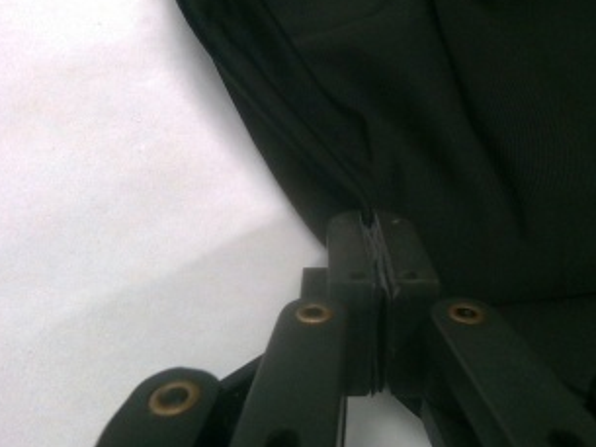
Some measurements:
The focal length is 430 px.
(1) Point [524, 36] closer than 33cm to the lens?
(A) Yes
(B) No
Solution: A
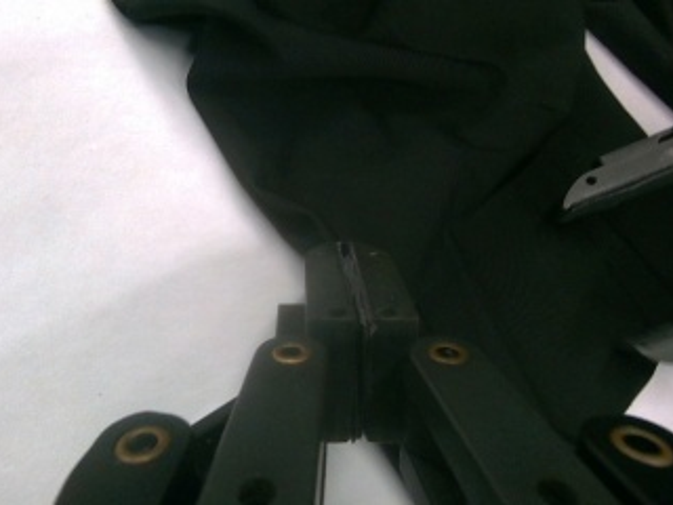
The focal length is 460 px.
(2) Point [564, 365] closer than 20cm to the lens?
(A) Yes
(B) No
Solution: A
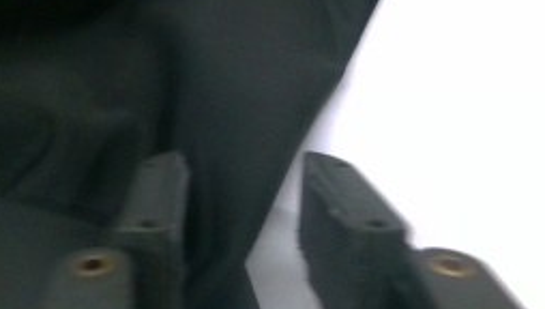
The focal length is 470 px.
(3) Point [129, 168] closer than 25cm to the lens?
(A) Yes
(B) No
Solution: A
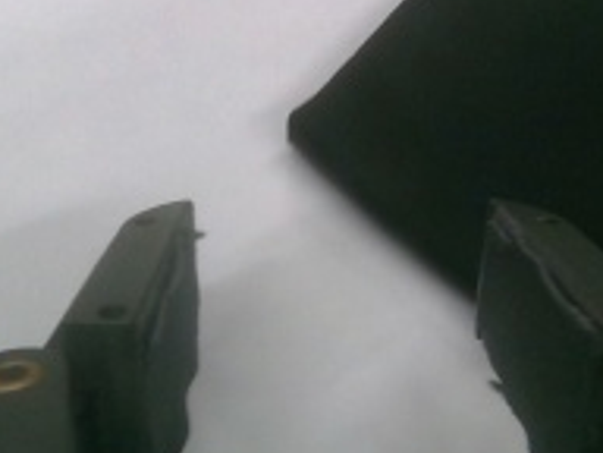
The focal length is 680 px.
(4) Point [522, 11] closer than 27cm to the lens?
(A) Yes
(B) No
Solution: A
